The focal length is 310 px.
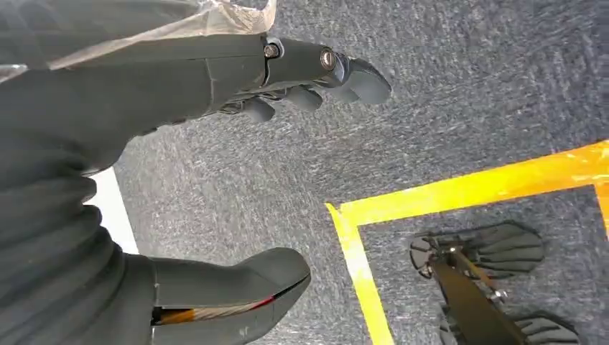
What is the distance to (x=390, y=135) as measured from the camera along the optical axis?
675 mm

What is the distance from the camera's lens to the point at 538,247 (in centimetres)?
54.5

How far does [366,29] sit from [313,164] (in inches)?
13.31

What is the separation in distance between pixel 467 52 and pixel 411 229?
374mm

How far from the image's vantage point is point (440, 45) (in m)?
0.58

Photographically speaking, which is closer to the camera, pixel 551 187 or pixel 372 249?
pixel 551 187

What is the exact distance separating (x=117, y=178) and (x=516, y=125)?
1624mm

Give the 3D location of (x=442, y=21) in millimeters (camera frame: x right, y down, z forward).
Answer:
(243, -292, 574)

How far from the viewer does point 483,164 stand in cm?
58.3

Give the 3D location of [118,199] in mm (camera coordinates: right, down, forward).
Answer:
(-952, 105, 1507)

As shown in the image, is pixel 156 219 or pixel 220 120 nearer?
pixel 220 120

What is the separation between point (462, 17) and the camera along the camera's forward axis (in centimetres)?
55.4

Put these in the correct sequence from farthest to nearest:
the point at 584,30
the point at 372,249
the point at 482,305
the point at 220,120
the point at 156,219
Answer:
the point at 156,219 → the point at 220,120 → the point at 372,249 → the point at 584,30 → the point at 482,305

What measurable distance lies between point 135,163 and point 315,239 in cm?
97.0

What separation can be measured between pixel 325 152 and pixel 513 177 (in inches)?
15.97

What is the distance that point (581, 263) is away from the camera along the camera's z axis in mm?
526

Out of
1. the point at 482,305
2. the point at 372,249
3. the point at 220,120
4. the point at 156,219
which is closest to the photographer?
the point at 482,305

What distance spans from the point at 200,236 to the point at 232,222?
0.22 meters

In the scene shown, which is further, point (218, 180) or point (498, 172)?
point (218, 180)

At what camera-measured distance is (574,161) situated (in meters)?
0.50

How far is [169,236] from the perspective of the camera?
1.32 m

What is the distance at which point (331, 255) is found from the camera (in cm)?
83.8

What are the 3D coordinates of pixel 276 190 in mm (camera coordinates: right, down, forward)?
(-103, 37, 906)
